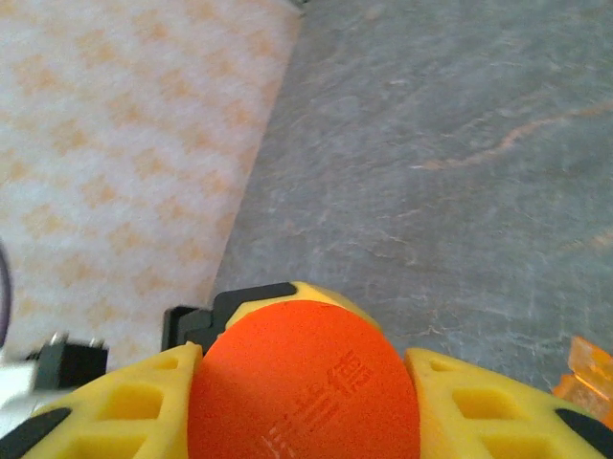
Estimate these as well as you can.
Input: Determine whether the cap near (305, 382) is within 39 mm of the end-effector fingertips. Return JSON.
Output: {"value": true}
